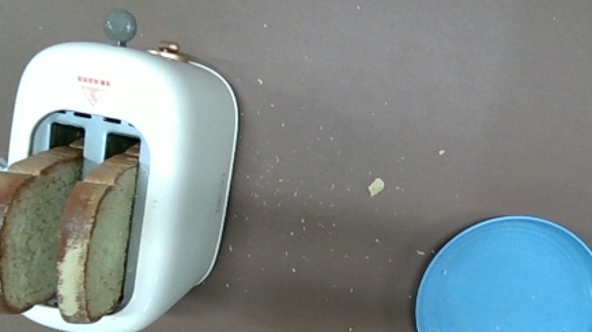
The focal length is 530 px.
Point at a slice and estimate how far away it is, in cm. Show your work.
Position in the image: (21, 200)
Edges: (0, 312), (35, 153)
Span in pixels = √((35 - 0)² + (312 - 153)²) = 163 px
Actual span ≈ 10.6 cm
Distance = focal length · actual span / span in pixels = 530 · 10.6 / 163 = 34.5 cm
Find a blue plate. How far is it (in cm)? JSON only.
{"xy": [513, 297], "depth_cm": 55.4}
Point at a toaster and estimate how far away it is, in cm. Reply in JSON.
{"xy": [112, 98], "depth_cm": 37.2}
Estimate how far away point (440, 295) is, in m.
0.552
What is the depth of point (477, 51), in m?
0.519
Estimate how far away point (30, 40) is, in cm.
52.0
